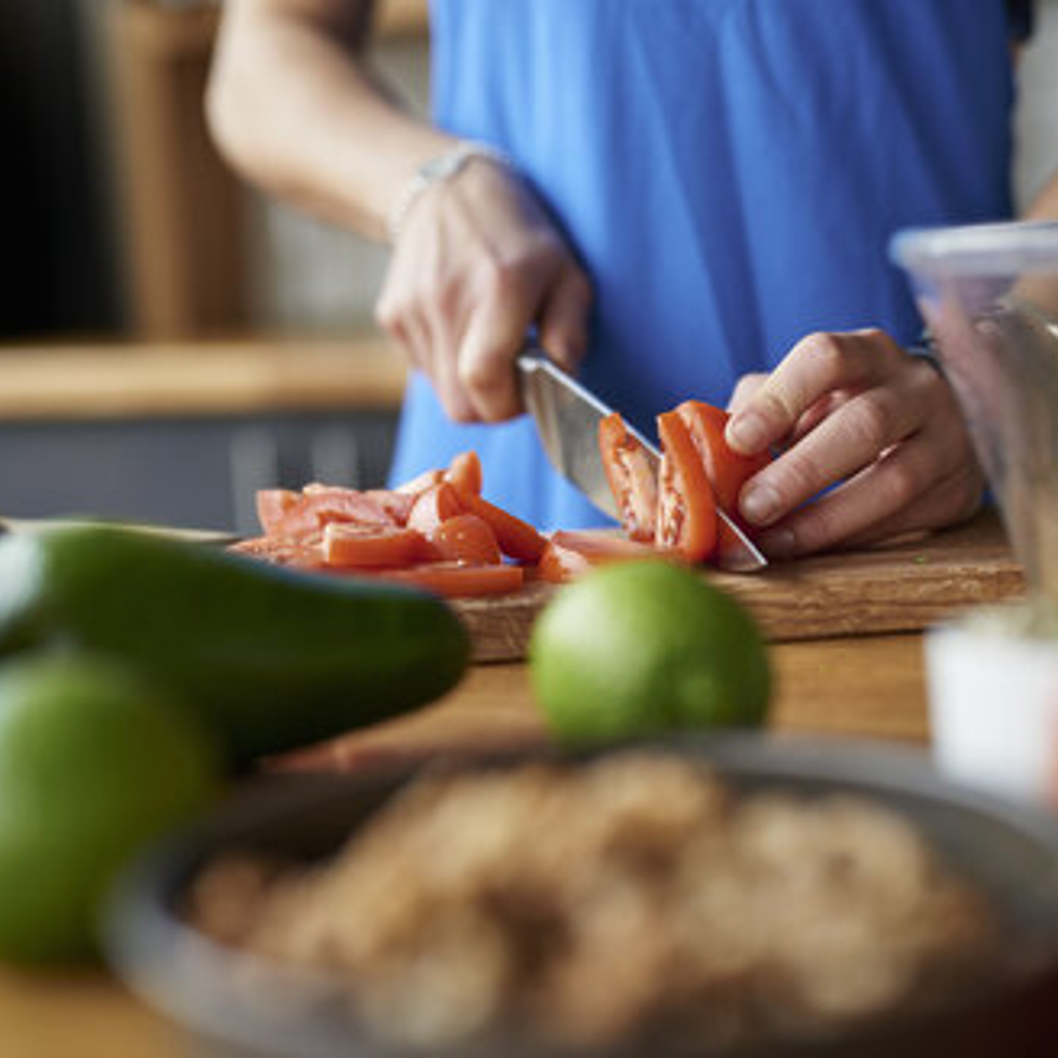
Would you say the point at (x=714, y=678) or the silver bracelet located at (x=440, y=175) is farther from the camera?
the silver bracelet located at (x=440, y=175)
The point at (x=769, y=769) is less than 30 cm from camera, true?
no
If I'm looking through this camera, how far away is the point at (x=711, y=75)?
121.8 cm
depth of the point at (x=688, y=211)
121.7 cm
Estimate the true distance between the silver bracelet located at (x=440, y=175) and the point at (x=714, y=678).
50.0 cm
